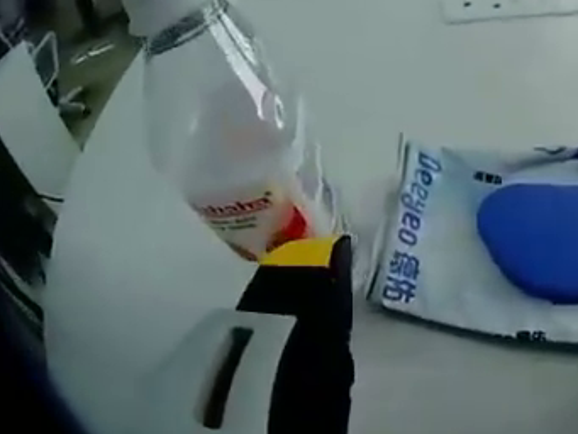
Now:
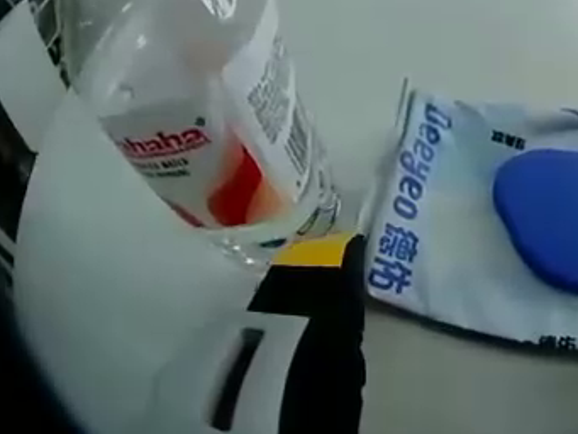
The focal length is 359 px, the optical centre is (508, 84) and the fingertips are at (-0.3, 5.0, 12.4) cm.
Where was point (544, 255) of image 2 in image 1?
[521, 269]
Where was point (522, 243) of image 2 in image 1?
[502, 260]
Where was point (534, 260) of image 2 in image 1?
[512, 273]
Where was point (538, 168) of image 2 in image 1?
[513, 200]
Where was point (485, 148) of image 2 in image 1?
[469, 186]
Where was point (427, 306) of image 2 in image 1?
[429, 312]
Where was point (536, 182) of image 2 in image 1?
[512, 211]
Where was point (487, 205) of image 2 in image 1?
[472, 232]
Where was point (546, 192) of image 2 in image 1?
[521, 219]
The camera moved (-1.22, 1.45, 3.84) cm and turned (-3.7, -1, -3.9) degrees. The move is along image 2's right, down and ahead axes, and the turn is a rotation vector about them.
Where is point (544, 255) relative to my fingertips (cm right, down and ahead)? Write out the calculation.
Same point in image 1: (521, 269)
Lens distortion: too large to triangulate
Estimated depth ≈ 13.2 cm
Right of the camera ≈ 1.5 cm
Down from the camera ≈ 6.9 cm
From the fingertips = (right, down, depth) − fingertips = (1.5, 6.9, 13.2) − (-0.3, 5.0, 12.4) = (1.8, 1.9, 0.8) cm
Between the fingers? no
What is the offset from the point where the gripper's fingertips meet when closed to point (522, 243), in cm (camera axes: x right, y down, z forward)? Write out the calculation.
Same point in image 1: (502, 260)
Lens distortion: too large to triangulate
Estimated depth ≈ 13.6 cm
Right of the camera ≈ 0.6 cm
Down from the camera ≈ 6.5 cm
From the fingertips = (right, down, depth) − fingertips = (0.6, 6.5, 13.6) − (-0.3, 5.0, 12.4) = (0.9, 1.5, 1.2) cm
Between the fingers? maybe
